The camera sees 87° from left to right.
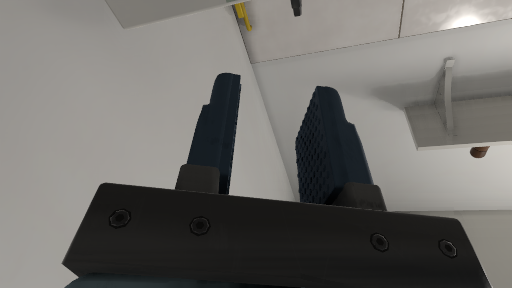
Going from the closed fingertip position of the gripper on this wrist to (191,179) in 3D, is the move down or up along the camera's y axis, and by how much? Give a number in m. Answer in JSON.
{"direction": "down", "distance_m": 0.026}

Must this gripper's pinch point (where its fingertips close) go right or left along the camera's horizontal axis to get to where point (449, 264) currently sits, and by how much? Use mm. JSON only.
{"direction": "right", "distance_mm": 39}

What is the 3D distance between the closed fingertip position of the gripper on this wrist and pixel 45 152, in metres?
0.239

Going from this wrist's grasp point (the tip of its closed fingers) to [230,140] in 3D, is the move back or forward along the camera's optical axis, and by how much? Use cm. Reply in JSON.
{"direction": "back", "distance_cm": 4.1}

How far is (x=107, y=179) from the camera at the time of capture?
318mm

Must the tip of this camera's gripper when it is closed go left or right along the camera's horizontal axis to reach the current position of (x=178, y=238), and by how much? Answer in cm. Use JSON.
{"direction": "left", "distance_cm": 2.4}

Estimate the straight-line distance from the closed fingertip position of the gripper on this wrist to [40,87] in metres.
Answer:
0.245

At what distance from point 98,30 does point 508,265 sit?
192.8 centimetres

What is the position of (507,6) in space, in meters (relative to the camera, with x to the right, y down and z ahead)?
(0.683, -0.373, 0.732)

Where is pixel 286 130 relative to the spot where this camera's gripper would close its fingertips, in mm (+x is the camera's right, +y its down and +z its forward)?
(130, -45, 1086)

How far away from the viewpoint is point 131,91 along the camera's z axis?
0.369 metres

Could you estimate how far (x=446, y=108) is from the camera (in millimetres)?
912

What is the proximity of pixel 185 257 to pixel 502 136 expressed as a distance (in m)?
1.122

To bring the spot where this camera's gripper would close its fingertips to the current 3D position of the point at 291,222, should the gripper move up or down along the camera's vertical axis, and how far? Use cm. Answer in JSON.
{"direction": "down", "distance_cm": 3.5}

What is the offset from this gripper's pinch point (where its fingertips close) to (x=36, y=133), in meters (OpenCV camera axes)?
(-0.207, 0.006, 0.116)

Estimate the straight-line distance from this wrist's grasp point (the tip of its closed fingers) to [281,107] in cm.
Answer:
99.7

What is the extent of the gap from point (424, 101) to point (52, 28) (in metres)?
1.115

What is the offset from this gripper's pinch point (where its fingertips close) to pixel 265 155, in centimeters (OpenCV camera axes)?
(3.0, 6.1, 93.0)

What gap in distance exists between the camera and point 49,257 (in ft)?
0.812

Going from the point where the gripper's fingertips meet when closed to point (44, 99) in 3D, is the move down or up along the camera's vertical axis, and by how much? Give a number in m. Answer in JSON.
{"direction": "up", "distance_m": 0.027}
